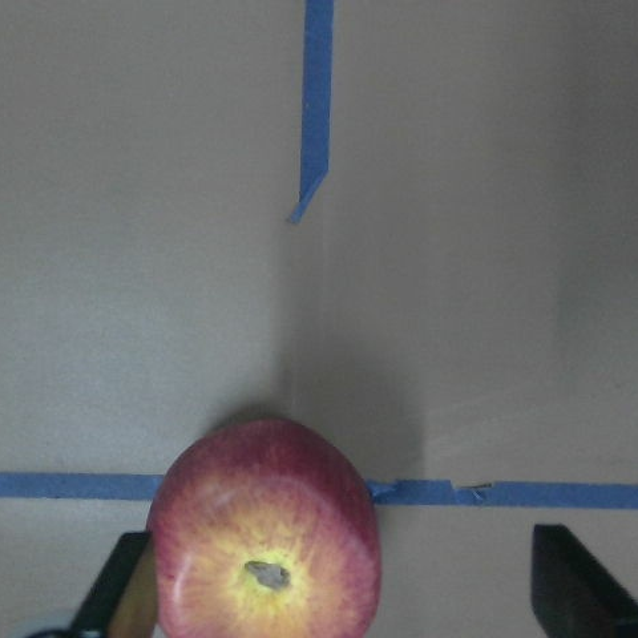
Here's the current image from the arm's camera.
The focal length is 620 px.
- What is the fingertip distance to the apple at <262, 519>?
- My estimate: 2 cm.
